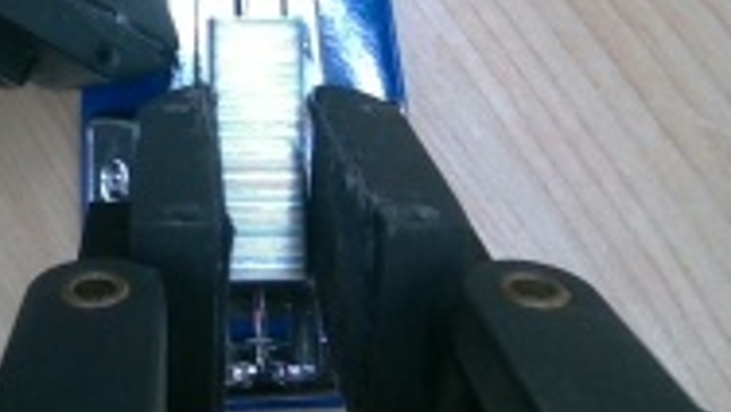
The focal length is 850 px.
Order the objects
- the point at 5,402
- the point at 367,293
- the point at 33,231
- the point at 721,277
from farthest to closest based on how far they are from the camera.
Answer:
the point at 721,277 > the point at 33,231 > the point at 367,293 > the point at 5,402

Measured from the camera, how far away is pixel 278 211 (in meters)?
0.102

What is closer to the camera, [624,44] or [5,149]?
[5,149]

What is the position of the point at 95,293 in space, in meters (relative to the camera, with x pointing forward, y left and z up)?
(0.069, 0.022, -0.007)

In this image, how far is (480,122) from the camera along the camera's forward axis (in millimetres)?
163

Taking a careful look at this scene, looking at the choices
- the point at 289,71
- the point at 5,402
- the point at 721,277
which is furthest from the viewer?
the point at 721,277

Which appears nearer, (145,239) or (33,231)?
(145,239)

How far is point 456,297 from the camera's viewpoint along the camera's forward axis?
0.076 m

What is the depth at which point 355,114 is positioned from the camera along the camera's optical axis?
9.5 cm

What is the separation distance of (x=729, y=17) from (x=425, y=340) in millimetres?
121

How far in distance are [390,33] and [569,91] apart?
0.038 meters

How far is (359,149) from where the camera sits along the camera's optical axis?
8.8 cm

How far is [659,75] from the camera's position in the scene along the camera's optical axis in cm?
16.9

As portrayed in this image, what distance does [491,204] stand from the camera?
0.529ft

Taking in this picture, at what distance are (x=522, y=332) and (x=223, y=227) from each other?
28 mm

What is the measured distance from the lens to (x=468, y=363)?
0.239ft

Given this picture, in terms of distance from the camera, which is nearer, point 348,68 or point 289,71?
point 289,71

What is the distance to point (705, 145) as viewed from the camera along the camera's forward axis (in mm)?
169

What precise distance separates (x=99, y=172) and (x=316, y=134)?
44 millimetres

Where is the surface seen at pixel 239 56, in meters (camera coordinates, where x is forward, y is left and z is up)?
(0.106, 0.016, 0.019)

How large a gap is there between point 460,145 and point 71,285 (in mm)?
104

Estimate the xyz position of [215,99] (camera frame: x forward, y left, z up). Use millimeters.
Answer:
(99, 18, 13)

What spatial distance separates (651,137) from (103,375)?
131 mm
